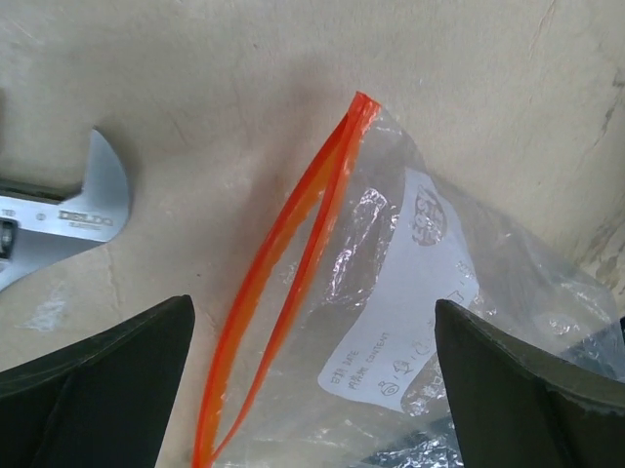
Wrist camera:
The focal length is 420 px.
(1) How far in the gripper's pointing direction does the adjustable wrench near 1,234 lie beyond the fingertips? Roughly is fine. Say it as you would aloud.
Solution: twenty-five millimetres
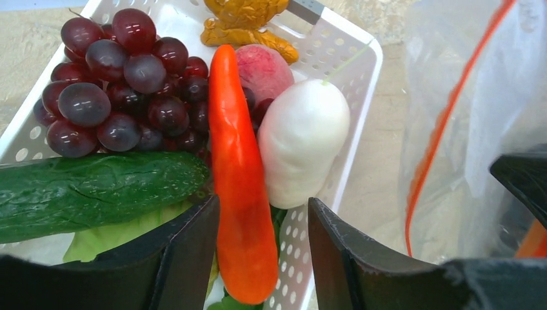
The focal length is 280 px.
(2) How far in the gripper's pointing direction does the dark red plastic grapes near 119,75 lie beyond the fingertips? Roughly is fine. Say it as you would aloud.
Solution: forty-six millimetres
